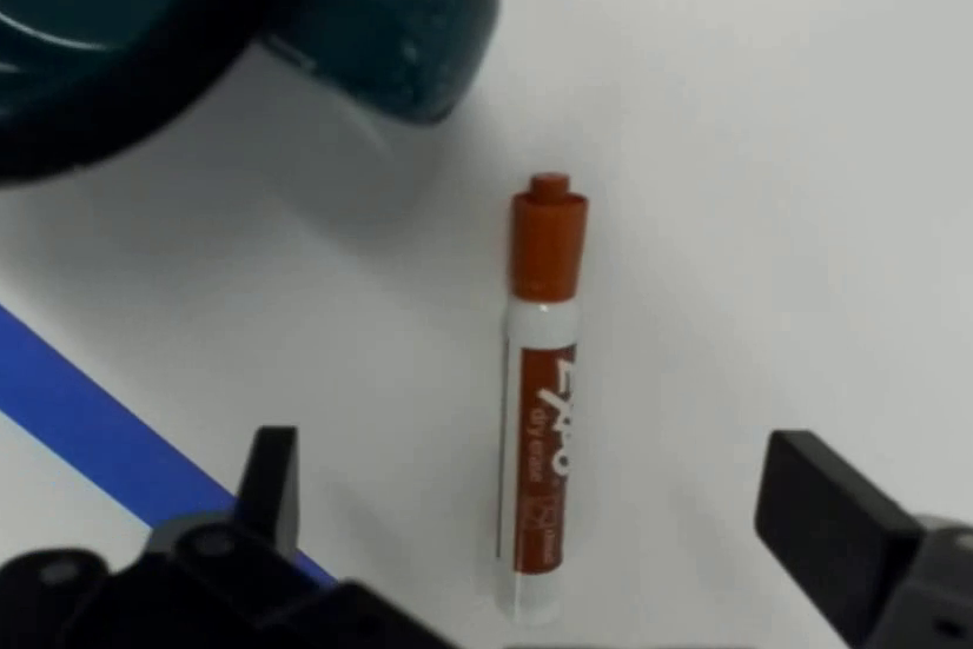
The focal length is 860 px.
How wide should I open the fingers to get around the marker at pixel (548, 207)?
Answer: 16 millimetres
